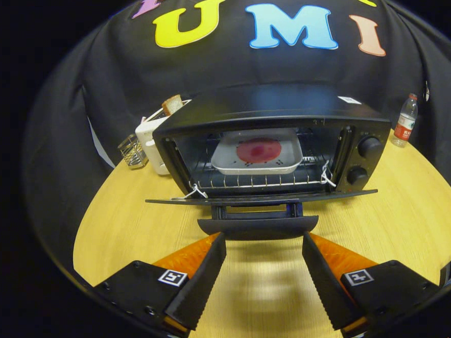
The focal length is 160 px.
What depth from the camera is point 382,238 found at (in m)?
0.151

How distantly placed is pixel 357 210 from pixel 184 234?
12.39 inches

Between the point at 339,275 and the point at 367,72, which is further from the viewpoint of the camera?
the point at 367,72

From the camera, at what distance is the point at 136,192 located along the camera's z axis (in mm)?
388

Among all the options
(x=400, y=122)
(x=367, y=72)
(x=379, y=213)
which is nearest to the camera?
(x=379, y=213)

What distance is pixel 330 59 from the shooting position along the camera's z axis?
40.9 cm

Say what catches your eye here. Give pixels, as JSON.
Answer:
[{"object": "white toaster", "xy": [150, 141]}, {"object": "wooden table", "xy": [407, 217]}, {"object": "water bottle", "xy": [405, 120]}, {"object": "black toaster oven", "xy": [271, 150]}, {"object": "small wire basket", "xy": [132, 152]}]

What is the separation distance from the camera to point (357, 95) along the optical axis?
1.571ft

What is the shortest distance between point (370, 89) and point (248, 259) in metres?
0.867

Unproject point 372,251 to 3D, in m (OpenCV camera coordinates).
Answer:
(0.214, 0.155, 0.142)

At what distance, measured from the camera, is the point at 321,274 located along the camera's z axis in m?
0.069

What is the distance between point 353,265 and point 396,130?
571mm

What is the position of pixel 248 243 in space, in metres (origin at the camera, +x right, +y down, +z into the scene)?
(0.028, 0.132, 0.230)

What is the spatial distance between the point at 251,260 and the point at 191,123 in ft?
0.723

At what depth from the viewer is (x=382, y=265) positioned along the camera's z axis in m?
0.042

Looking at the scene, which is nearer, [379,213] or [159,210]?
[379,213]

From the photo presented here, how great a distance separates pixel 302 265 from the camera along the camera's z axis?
174 millimetres

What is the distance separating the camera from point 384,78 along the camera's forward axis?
1.181 feet
